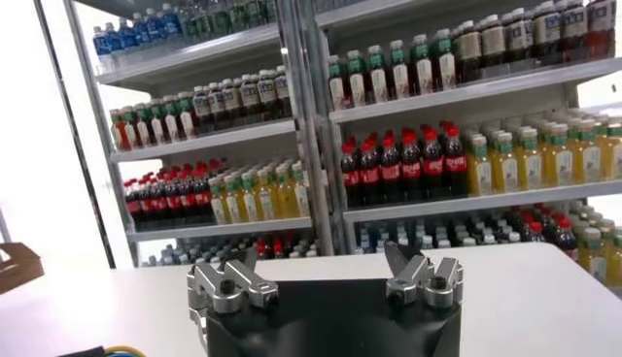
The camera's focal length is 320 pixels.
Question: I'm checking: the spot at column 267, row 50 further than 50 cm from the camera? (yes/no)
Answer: Yes.

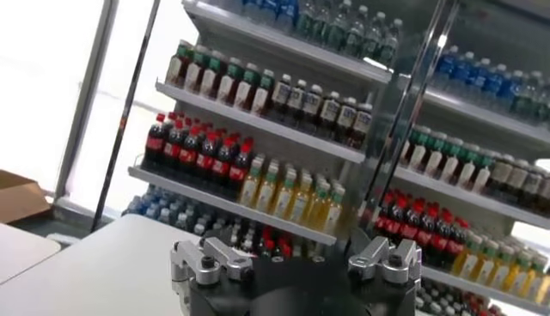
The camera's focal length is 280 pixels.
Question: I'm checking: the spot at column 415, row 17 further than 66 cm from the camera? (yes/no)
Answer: Yes.

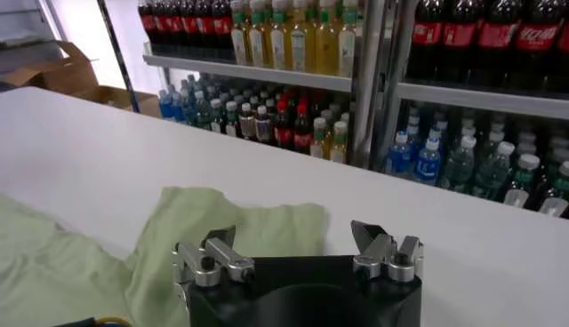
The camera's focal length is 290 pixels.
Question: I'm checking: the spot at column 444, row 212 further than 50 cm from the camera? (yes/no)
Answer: No.

